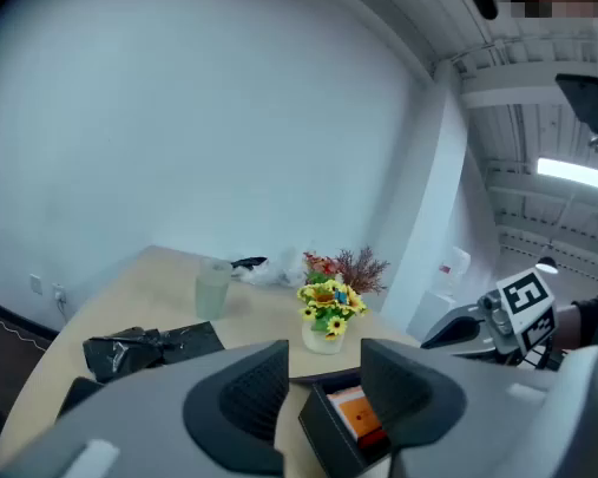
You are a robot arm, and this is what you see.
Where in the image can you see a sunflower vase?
326,318
